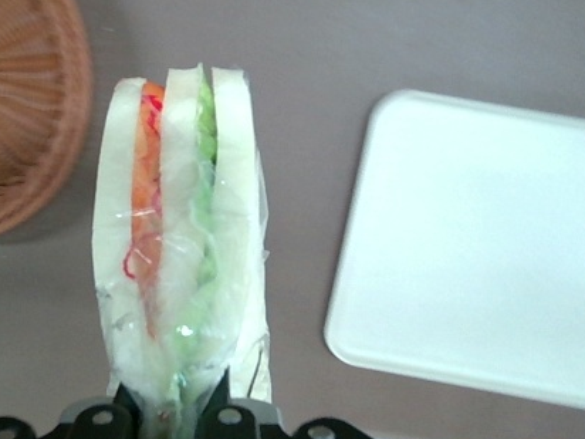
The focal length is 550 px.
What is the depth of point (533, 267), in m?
0.51
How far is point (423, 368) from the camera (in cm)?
53.7
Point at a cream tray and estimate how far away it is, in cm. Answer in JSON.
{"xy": [517, 246], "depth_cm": 50.9}
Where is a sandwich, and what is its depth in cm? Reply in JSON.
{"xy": [179, 230], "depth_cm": 13.6}
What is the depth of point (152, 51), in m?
0.50
